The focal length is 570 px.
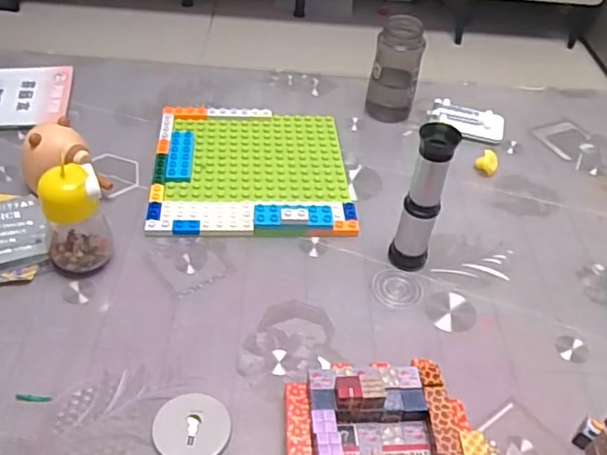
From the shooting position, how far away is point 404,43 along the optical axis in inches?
31.72

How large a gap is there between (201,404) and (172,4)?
179.4cm

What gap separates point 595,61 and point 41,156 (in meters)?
1.768

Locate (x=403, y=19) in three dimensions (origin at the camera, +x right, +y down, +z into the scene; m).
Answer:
(0.139, -0.290, 0.800)

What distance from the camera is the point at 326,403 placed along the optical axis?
49.2cm

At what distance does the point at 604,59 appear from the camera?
1.806m

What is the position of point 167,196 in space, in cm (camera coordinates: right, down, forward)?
(-16.7, -3.8, 69.7)

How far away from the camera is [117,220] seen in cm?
67.0

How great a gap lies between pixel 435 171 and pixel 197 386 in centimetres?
31.6

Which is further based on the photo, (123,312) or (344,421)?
(123,312)

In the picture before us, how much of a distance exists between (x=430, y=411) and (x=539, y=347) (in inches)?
6.83

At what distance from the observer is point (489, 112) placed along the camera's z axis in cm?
85.5

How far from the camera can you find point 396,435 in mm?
497

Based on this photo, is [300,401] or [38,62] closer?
[300,401]

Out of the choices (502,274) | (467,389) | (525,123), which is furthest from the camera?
(525,123)

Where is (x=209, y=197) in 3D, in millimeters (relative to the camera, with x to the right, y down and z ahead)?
(-118, -37, 711)

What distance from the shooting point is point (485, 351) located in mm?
593

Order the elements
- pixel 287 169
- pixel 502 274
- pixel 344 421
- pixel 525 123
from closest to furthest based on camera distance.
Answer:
1. pixel 344 421
2. pixel 502 274
3. pixel 287 169
4. pixel 525 123

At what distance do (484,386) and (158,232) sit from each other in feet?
1.265

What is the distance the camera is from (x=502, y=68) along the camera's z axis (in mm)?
1824

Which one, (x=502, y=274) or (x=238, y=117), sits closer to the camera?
(x=502, y=274)

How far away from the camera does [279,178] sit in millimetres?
754

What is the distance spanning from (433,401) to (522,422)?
103 mm
